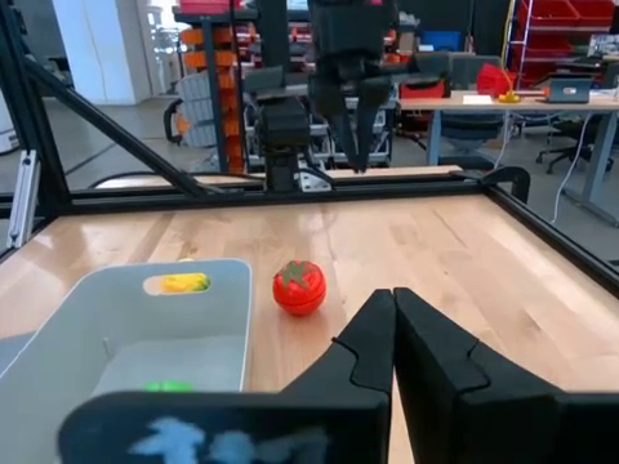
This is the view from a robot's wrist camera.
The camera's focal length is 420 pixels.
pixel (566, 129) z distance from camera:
329.5 cm
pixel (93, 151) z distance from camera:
367.8 cm
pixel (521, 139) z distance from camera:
413.4 cm
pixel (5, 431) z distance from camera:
24.8 cm
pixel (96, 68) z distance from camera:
480.3 cm
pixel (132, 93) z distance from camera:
491.1 cm
